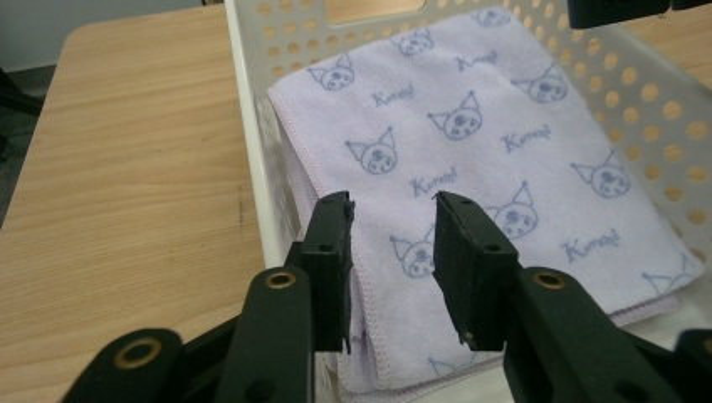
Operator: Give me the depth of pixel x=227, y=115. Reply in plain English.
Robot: Pixel x=227, y=115 sits about 11.2 in away.
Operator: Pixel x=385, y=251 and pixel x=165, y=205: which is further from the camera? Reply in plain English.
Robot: Looks like pixel x=165, y=205.
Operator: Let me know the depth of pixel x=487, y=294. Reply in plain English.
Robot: That's 3.0 in.
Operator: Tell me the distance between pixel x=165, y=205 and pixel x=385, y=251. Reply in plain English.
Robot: About 5.9 in.
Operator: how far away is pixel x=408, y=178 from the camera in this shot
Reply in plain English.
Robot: I'd say 7.9 in.
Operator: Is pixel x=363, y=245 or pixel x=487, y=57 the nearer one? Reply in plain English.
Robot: It looks like pixel x=363, y=245 is nearer.
